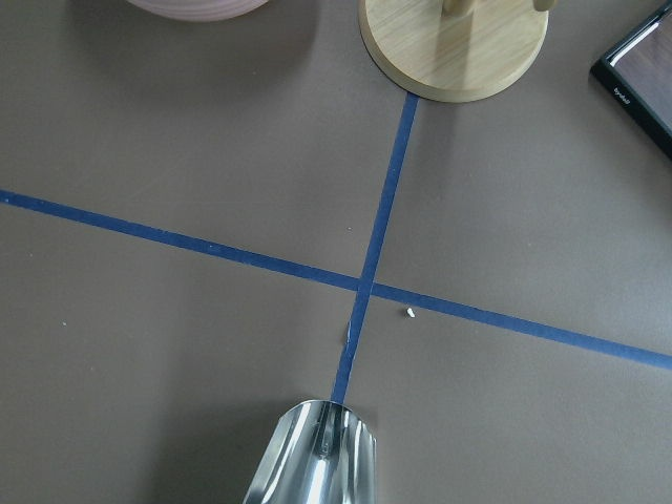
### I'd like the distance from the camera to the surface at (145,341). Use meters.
0.37

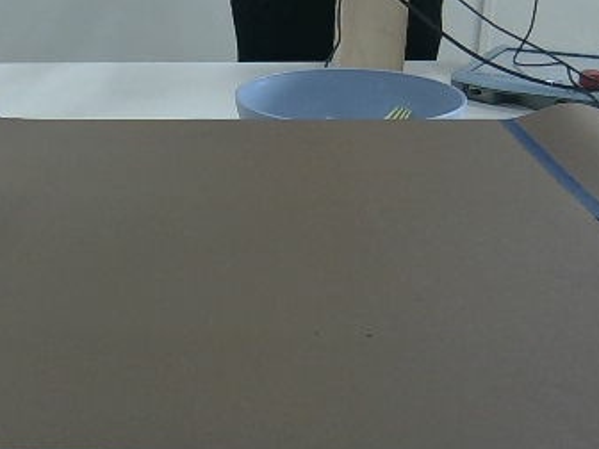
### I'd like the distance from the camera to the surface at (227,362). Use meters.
0.32

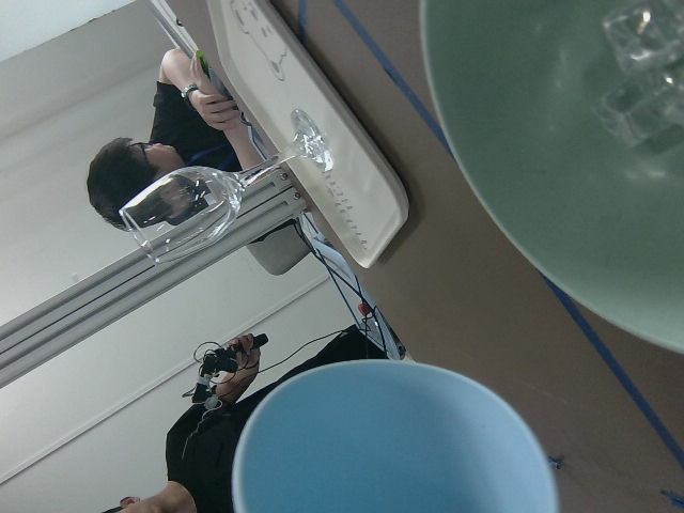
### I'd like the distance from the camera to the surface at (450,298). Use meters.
0.43

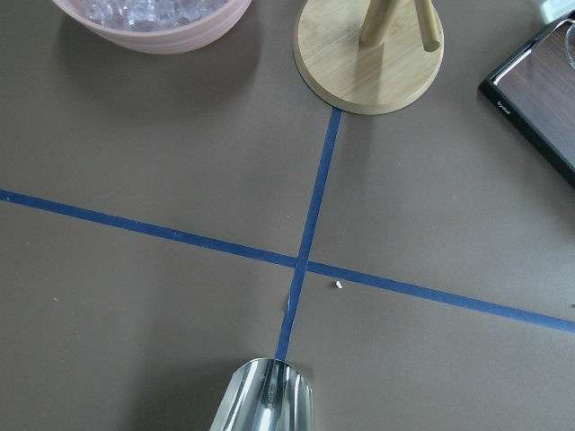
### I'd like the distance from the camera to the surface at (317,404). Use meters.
0.38

